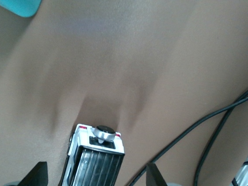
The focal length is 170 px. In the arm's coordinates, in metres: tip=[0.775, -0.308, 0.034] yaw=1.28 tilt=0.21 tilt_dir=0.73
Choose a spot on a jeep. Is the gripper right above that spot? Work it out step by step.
Jeep: pixel (95, 166)
Where the gripper would land: (98, 167)
Error right in the picture: about -0.003 m
Error up in the picture: about 0.004 m
Picture right, in the arm's axes = (cos(yaw), sin(yaw)) = (cos(1.28), sin(1.28)) = (0.287, 0.958)
Picture up, in the arm's axes = (-sin(yaw), cos(yaw)) = (-0.958, 0.287)
Move = error right * picture right + error up * picture up = -0.003 * (0.287, 0.958) + 0.004 * (-0.958, 0.287) = (-0.005, -0.002) m
New position = tip + move = (0.775, -0.308) + (-0.005, -0.002) = (0.770, -0.310) m
Length of the move = sqrt((-0.005)^2 + (-0.002)^2) = 0.005 m
Lined up (within 0.02 m)? 0.005 < 0.02, so yes
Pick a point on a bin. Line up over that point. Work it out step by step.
Bin: pixel (17, 6)
Where the gripper would land: (98, 167)
Error right in the picture: about -0.060 m
Error up in the picture: about 0.142 m
Picture right, in the arm's axes = (cos(yaw), sin(yaw)) = (cos(1.28), sin(1.28)) = (0.287, 0.958)
Picture up, in the arm's axes = (-sin(yaw), cos(yaw)) = (-0.958, 0.287)
Move = error right * picture right + error up * picture up = -0.060 * (0.287, 0.958) + 0.142 * (-0.958, 0.287) = (-0.153, -0.017) m
New position = tip + move = (0.775, -0.308) + (-0.153, -0.017) = (0.622, -0.325) m
Length of the move = sqrt((-0.153)^2 + (-0.017)^2) = 0.154 m
Lined up to begin with (within 0.02 m)? 0.154 >= 0.02, so no
